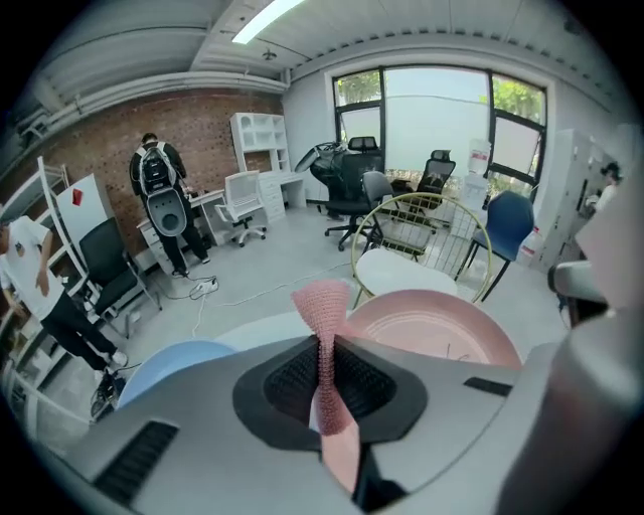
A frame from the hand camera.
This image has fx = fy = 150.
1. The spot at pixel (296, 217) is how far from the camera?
255 centimetres
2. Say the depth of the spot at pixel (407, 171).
214 centimetres
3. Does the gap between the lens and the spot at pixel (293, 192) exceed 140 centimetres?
Yes
